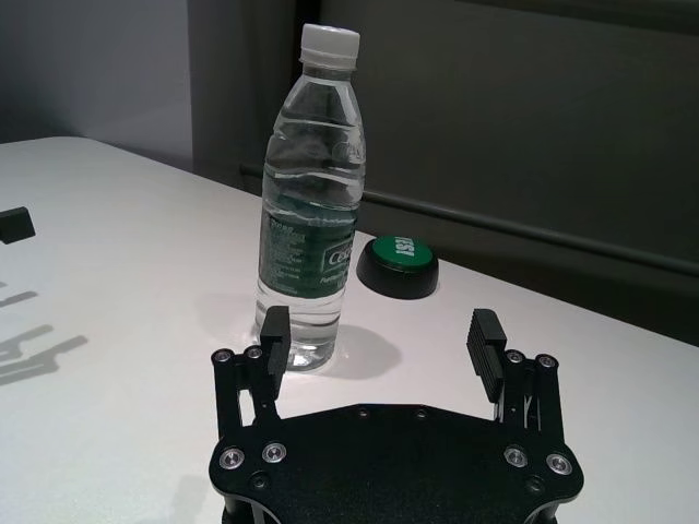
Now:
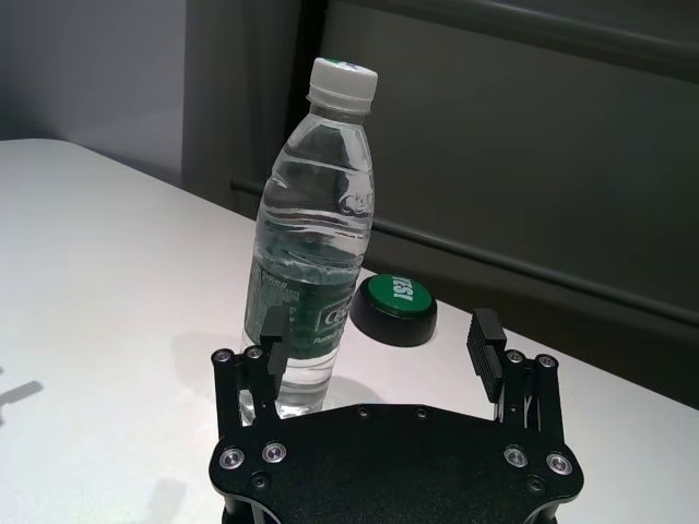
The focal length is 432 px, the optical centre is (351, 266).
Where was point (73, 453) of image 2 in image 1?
[118, 391]
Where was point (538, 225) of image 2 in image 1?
[541, 190]
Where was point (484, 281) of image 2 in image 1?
[491, 249]
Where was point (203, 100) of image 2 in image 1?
[207, 88]
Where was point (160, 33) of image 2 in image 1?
[162, 25]
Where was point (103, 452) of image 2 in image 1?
[143, 390]
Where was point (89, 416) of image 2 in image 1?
[128, 363]
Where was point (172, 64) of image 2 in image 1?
[175, 55]
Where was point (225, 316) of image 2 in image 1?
[241, 279]
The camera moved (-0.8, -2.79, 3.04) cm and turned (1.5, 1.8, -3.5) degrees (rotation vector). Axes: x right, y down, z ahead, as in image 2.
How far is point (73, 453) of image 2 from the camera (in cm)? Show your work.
Same point in image 1: (118, 391)
Lens distortion: small
Corrected for the turn = (118, 391) rotated by (-1.5, -1.8, 3.5) degrees = (91, 390)
Disparity in y = 390 - 453 = -63 px
Pixels from centre = 390 - 266 = 124 px
Depth = (focal length × move down - pixels from centre × move ahead) / disparity = (432 × (-2.79) - 124 × 3.04) / (-63) = (-1205.28 - 376.96) / (-63) = -1582.24 / (-63) = 25.1 cm
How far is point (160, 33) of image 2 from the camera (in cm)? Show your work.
Same point in image 1: (162, 25)
Lens distortion: small
Corrected for the turn = (162, 25) rotated by (-1.5, -1.8, 3.5) degrees = (163, 25)
Disparity in y = 25 - 33 = -8 px, too small to triangulate
Depth ≈ 56.8 cm
